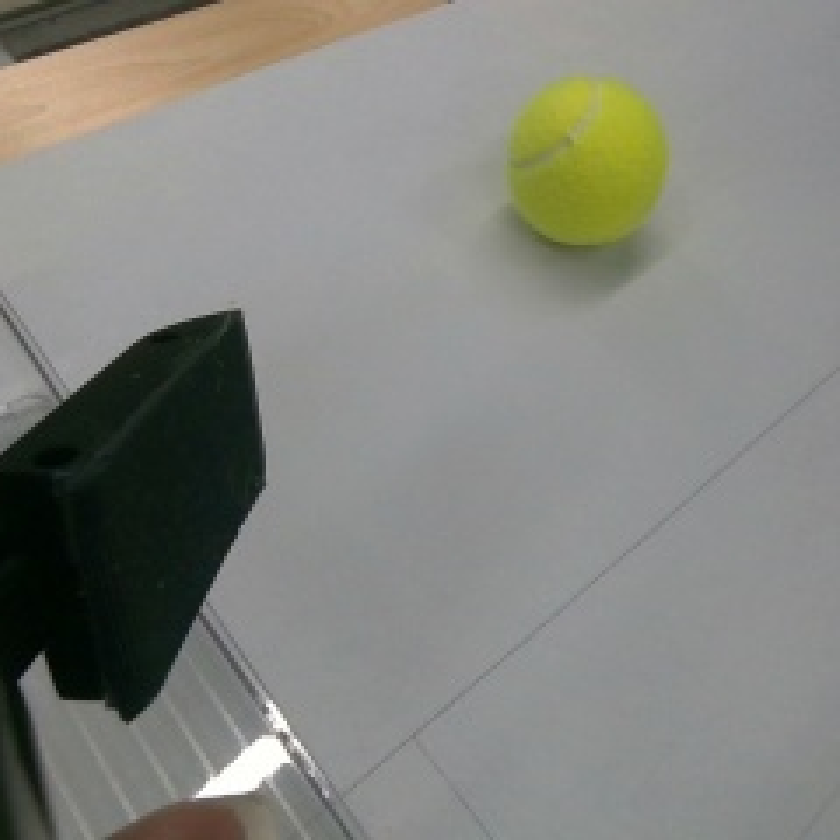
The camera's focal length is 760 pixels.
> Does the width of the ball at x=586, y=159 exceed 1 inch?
Yes.
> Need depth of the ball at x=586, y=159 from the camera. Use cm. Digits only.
28.3
